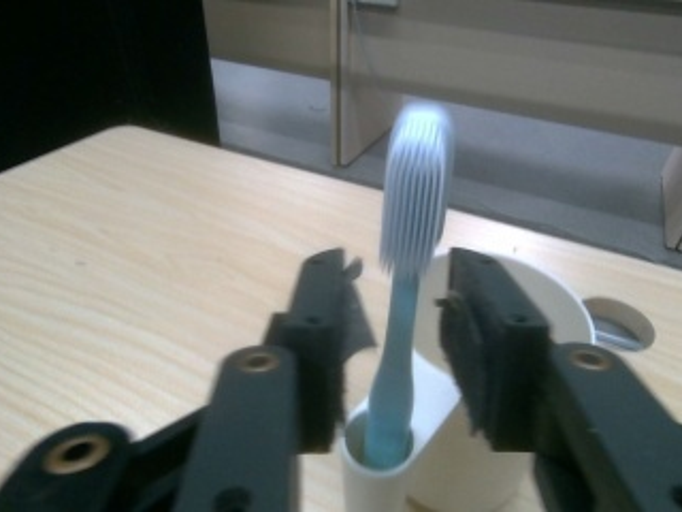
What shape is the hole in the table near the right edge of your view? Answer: The hole in the table is round.
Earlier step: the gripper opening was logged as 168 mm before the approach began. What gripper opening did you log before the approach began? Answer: The gripper opening I logged was 168 mm.
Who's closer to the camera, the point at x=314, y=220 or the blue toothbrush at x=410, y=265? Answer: The blue toothbrush at x=410, y=265
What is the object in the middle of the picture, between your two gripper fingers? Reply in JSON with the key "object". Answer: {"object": "toothbrush"}
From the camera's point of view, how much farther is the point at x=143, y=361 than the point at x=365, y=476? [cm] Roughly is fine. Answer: 15 cm
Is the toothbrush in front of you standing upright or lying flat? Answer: The toothbrush is standing upright.
